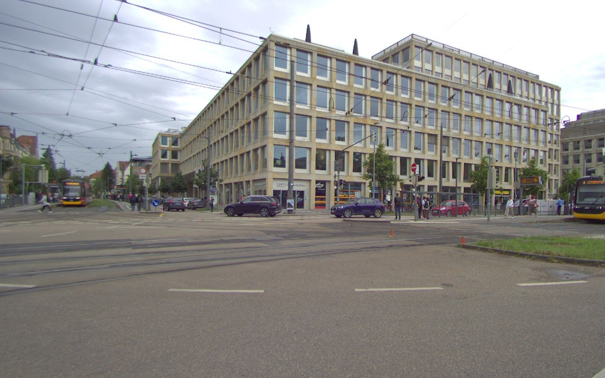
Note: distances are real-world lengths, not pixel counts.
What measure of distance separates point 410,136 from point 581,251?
4248cm

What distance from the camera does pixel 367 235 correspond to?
12638mm

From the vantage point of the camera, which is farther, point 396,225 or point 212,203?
point 212,203

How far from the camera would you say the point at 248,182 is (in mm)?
45986

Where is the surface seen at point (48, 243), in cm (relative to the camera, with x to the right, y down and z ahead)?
(-733, 152, 989)

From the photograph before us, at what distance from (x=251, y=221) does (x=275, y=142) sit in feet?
70.0

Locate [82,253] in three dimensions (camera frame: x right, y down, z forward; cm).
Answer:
(-528, 149, 823)

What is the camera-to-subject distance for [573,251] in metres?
8.07

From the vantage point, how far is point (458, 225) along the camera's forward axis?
58.3 ft

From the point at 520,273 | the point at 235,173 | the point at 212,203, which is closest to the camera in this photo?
the point at 520,273

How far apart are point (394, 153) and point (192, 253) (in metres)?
42.4

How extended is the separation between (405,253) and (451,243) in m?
2.68

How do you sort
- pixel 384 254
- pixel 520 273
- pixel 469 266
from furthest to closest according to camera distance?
pixel 384 254
pixel 469 266
pixel 520 273

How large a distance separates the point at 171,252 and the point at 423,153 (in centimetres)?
4688

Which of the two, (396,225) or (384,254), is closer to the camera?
(384,254)

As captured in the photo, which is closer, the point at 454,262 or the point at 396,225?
the point at 454,262

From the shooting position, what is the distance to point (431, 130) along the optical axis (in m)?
50.8

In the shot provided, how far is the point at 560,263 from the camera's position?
297 inches

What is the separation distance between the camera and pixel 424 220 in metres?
22.2

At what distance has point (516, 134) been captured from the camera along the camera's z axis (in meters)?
61.5

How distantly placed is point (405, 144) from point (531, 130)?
33.0 m

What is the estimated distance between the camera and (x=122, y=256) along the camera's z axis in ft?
25.7

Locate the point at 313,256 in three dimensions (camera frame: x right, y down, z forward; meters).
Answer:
(0.27, 1.57, 8.16)
